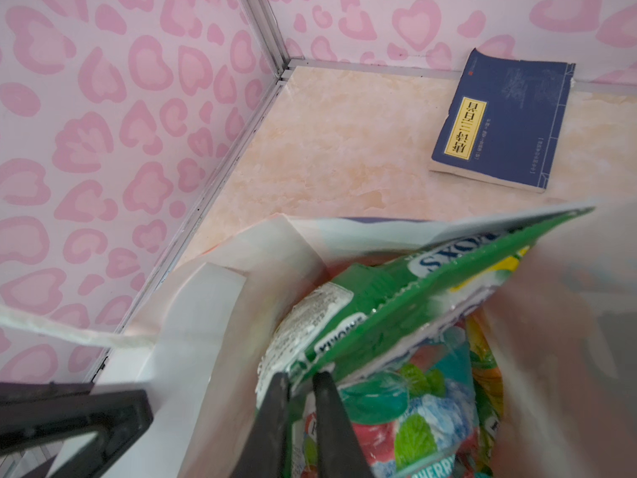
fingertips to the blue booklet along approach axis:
30.4 centimetres
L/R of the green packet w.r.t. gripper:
right
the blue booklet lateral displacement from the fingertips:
right 25.6 centimetres
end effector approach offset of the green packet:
0.9 centimetres
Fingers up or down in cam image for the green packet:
up
